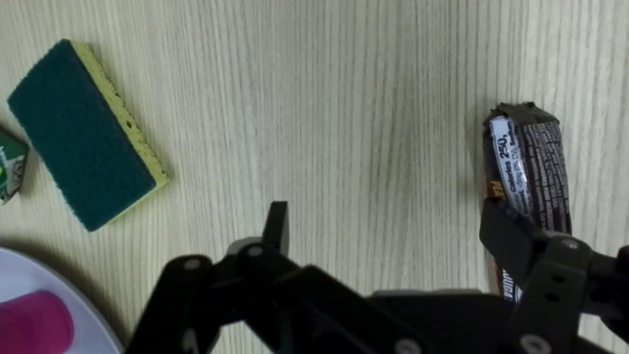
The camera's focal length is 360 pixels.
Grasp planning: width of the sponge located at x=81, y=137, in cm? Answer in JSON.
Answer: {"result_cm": 6.9}
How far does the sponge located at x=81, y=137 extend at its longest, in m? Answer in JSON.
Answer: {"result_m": 0.113}
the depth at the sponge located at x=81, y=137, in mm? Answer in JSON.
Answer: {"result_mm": 232}
